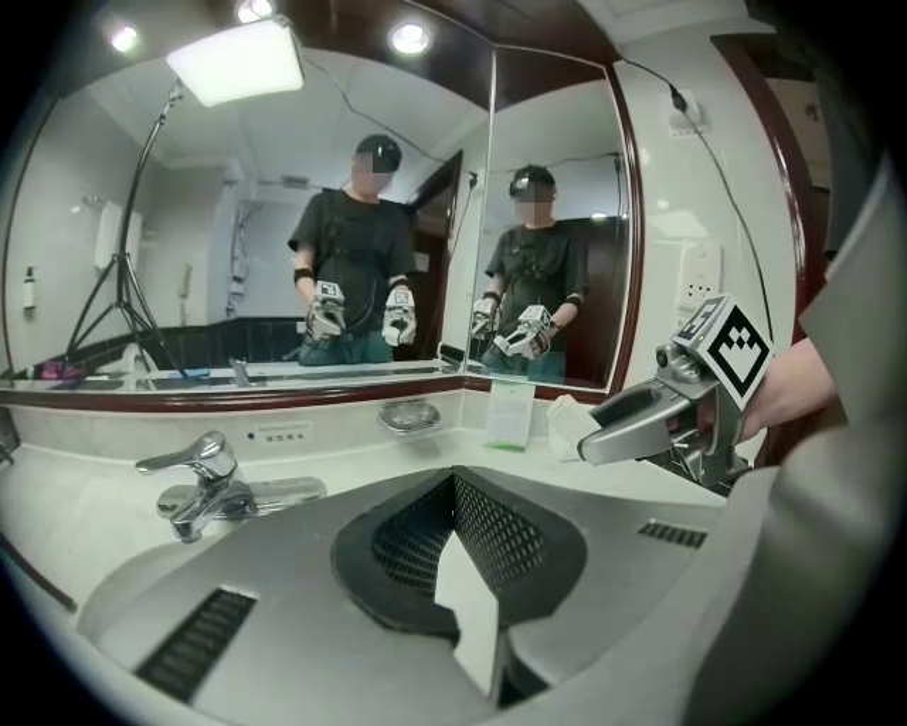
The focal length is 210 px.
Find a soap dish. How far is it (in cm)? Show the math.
Pixel: (408, 416)
Opposite edges: (380, 419), (438, 413)
Size in pixels = √((438 − 380)² + (419 − 413)²) = 58 px
True size ≈ 10.5 cm
Depth = focal length × true size ÷ size in pixels = 210 × 10.5 ÷ 58 = 38.0 cm
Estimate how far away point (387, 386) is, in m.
0.386
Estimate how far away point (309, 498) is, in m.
0.246
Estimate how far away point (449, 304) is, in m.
1.021
